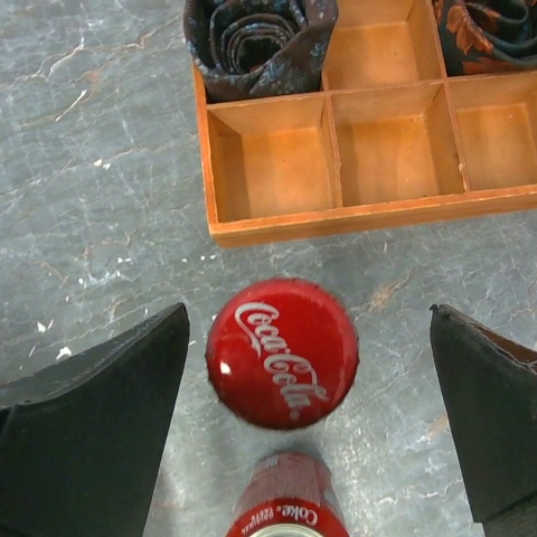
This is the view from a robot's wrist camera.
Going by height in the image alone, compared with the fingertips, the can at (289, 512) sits lower.
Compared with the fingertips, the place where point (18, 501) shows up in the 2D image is lower.
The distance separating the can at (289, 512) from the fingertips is 10.6 centimeters.
